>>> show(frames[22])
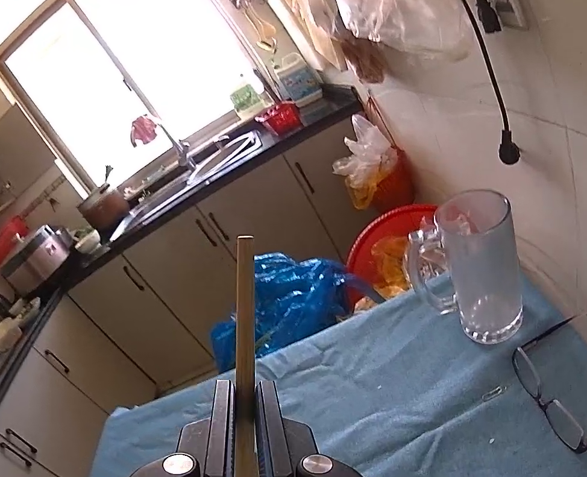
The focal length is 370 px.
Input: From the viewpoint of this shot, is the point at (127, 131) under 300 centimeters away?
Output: Yes.
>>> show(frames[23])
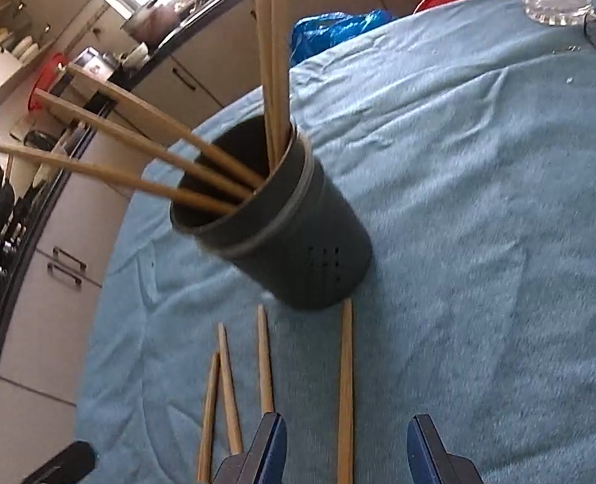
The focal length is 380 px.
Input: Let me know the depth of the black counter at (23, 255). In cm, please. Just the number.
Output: 91
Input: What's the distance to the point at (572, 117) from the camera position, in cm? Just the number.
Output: 21
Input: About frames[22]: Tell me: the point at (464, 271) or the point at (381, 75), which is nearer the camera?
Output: point at (464, 271)
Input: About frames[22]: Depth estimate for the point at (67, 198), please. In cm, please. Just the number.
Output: 171
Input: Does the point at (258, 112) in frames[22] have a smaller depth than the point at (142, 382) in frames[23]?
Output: No.
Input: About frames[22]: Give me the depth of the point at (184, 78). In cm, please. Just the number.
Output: 167
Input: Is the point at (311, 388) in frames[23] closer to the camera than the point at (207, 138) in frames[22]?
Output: Yes.
